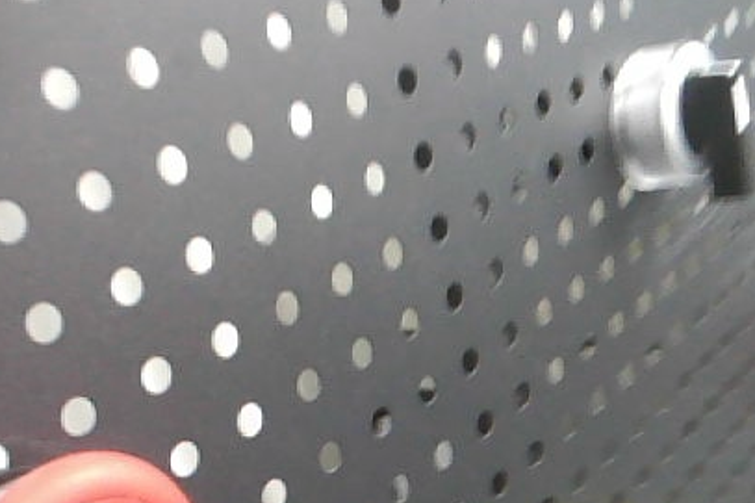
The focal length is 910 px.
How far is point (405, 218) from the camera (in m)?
0.191
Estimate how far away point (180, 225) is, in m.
0.156
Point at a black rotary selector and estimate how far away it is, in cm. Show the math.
Position in the image: (678, 116)
Opposite edges: (678, 41), (678, 188)
Size in pixels = 188 - 41 = 147 px
True size ≈ 3.8 cm
Distance from the camera = focal length * true size / size in pixels = 910 * 3.8 / 147 = 23.5 cm
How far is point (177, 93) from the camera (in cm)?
15.4
